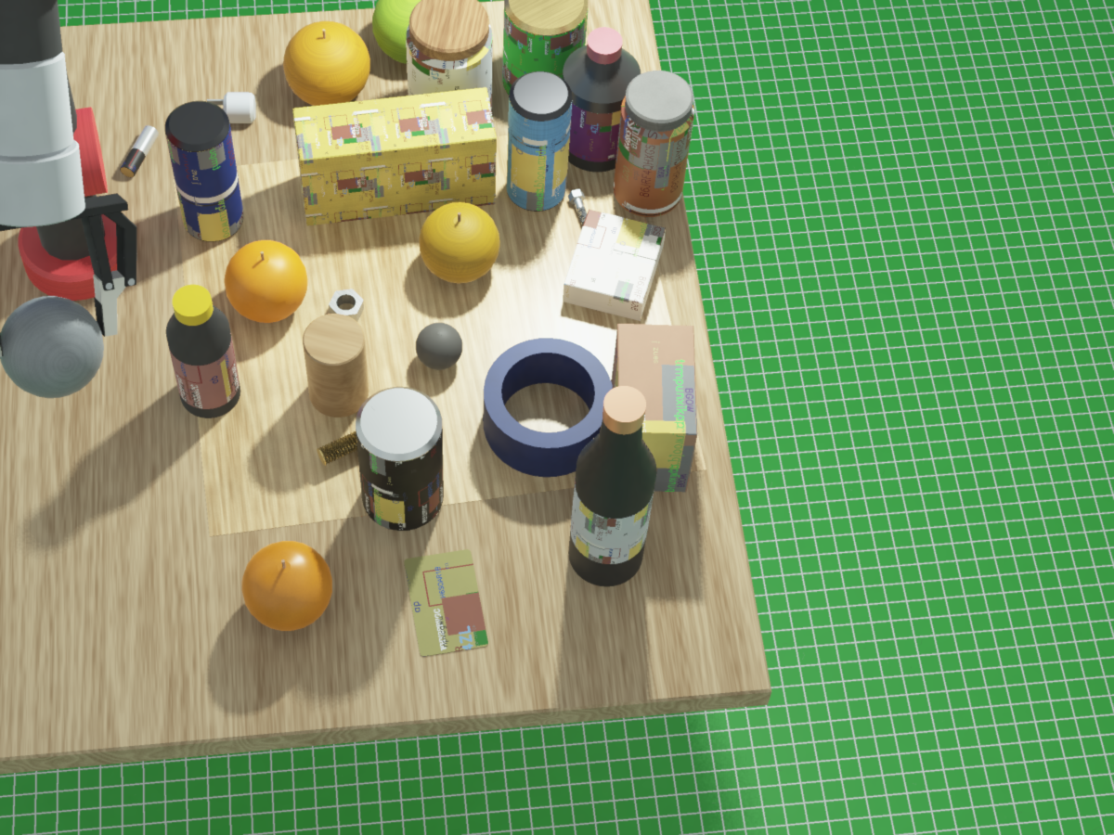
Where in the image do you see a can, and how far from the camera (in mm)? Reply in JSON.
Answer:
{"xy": [400, 457], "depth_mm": 1548}

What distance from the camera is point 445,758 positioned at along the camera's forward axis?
90.81 inches

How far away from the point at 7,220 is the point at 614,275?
2.022 feet

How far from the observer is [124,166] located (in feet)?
5.936

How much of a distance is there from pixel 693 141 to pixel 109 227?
46.69 inches

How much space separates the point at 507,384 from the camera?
1.693 m

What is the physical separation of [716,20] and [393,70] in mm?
1081

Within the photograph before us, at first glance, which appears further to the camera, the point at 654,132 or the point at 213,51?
the point at 213,51

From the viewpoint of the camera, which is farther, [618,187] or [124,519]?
[618,187]

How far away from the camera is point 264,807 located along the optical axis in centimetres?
226.9

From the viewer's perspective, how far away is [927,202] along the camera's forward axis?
8.966ft

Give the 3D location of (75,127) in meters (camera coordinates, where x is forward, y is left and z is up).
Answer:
(1.624, 0.380, 0.229)

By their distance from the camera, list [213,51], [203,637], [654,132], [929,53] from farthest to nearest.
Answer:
1. [929,53]
2. [213,51]
3. [654,132]
4. [203,637]

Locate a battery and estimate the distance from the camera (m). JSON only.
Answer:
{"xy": [139, 151], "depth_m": 1.819}

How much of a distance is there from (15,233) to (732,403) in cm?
104.7

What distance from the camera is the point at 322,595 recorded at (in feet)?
5.149

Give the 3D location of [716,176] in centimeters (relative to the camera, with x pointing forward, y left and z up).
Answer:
(274.1, -21.2, 32.1)

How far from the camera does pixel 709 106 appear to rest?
2.803 metres

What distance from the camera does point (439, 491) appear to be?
1630 mm
